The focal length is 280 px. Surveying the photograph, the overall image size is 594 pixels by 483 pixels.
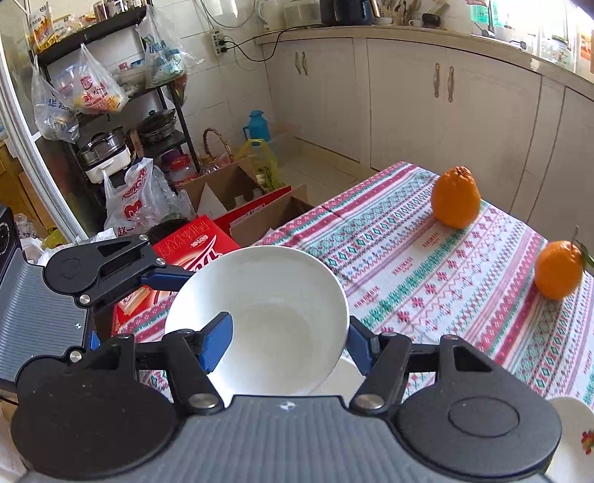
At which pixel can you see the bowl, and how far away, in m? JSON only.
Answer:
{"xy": [267, 298], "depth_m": 0.171}

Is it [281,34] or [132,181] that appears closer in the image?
[132,181]

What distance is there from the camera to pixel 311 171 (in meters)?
1.644

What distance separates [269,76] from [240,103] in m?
0.277

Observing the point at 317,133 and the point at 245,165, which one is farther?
the point at 317,133

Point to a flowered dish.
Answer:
[576, 437]

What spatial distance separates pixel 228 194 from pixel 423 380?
1.045m

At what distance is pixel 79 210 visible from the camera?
1007 mm

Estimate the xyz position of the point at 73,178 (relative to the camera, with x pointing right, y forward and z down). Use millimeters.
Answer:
(-1064, 1008, -321)

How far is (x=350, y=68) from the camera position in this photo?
113.2cm

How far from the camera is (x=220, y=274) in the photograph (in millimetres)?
167

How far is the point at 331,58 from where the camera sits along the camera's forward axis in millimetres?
1171

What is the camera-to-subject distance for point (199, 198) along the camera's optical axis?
3.556 ft

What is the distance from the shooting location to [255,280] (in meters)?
0.171

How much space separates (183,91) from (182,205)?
565 mm

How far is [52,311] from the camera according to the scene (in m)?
0.114

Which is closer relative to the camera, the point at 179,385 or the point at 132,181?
the point at 179,385

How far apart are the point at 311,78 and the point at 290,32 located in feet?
0.992

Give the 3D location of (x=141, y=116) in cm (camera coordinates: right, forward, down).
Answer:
(-87.5, 131.0, -72.7)
